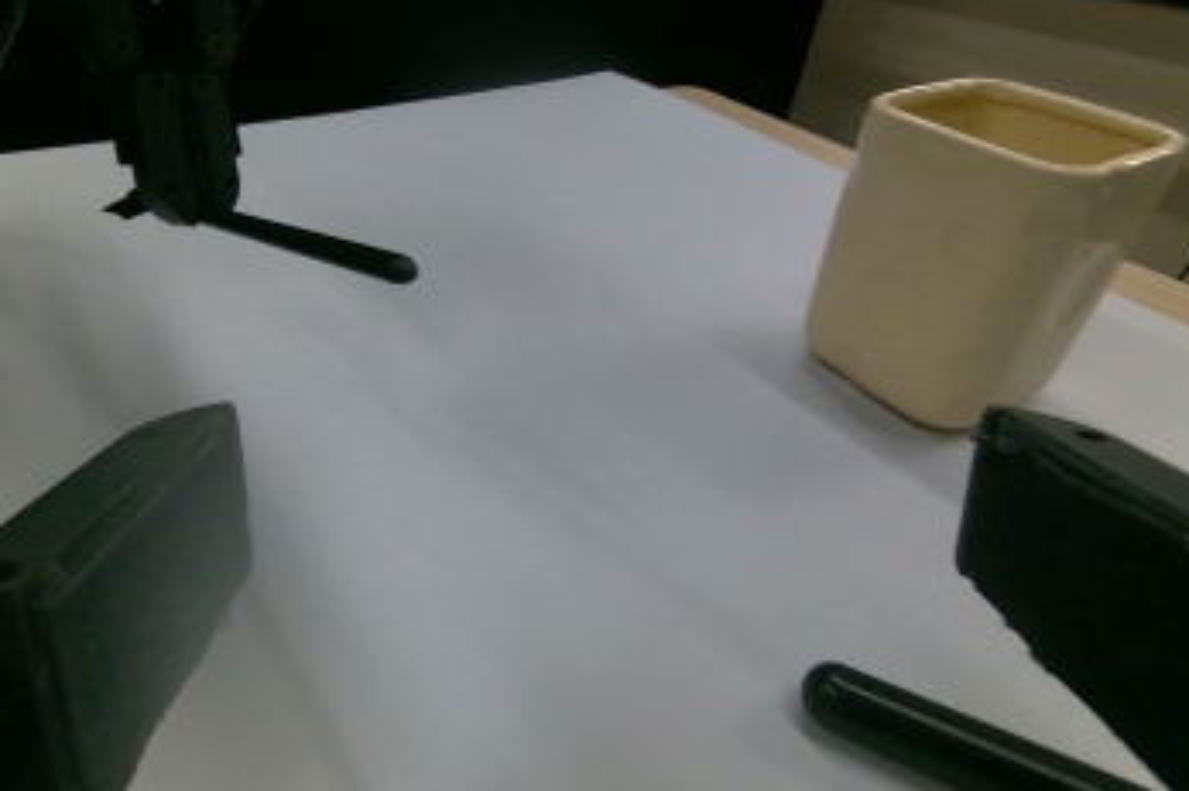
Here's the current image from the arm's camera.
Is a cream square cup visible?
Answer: Yes.
